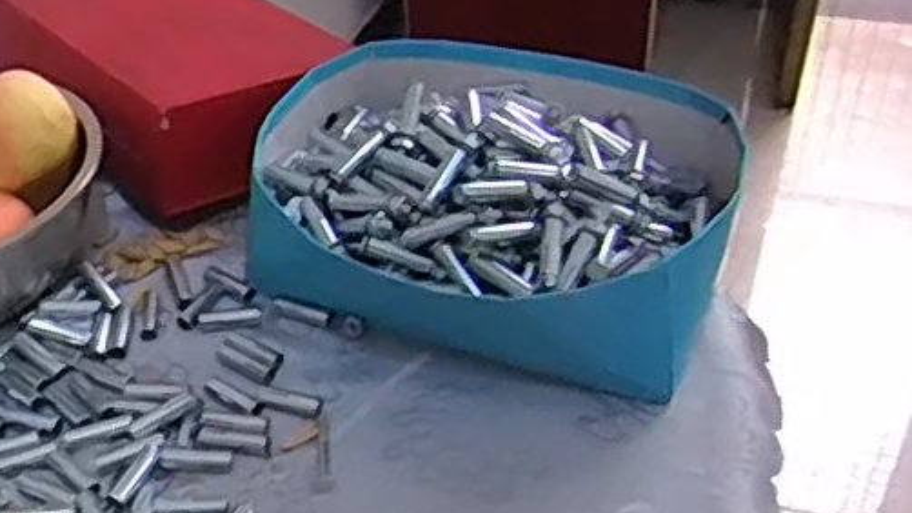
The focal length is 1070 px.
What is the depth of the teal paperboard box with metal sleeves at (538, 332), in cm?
68.8
